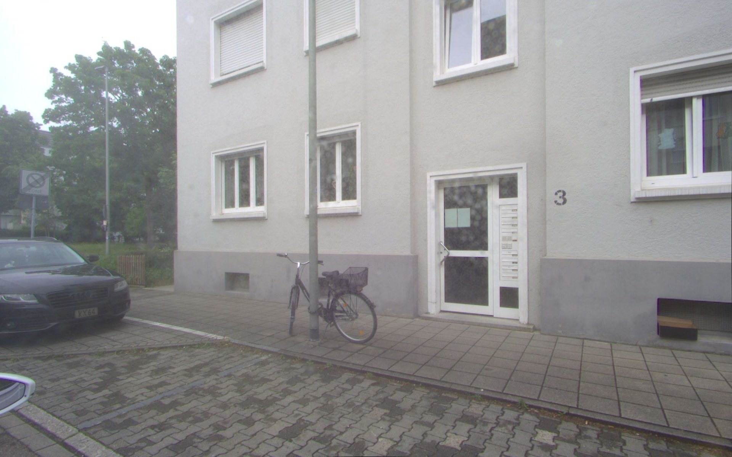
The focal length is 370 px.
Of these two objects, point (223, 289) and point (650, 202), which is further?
point (223, 289)

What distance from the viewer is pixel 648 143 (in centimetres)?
479

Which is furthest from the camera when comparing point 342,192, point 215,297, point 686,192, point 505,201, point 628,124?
point 215,297

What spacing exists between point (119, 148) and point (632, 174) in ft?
90.4

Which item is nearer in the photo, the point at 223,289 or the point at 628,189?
the point at 628,189

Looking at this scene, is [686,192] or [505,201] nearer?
[686,192]

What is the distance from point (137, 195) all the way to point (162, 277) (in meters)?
28.6

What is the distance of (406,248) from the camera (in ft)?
20.7

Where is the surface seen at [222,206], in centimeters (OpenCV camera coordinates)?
(-349, -68, 905)

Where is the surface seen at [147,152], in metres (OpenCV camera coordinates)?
(-14.40, -5.27, 24.61)

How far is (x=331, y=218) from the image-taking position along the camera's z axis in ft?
23.4

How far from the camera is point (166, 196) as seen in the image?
102ft

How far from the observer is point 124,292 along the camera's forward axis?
5.91 meters

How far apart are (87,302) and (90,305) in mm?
74

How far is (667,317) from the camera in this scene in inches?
181

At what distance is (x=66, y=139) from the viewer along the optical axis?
862 inches

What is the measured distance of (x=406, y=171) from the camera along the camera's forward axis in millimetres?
6283

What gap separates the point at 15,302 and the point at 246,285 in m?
4.12

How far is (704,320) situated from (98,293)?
8233mm

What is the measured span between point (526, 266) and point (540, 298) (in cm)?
46

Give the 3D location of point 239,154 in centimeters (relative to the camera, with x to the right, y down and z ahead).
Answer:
(-297, -182, 872)

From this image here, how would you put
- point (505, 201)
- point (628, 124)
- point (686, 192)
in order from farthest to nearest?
point (505, 201) > point (628, 124) > point (686, 192)

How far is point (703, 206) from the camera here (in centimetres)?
434
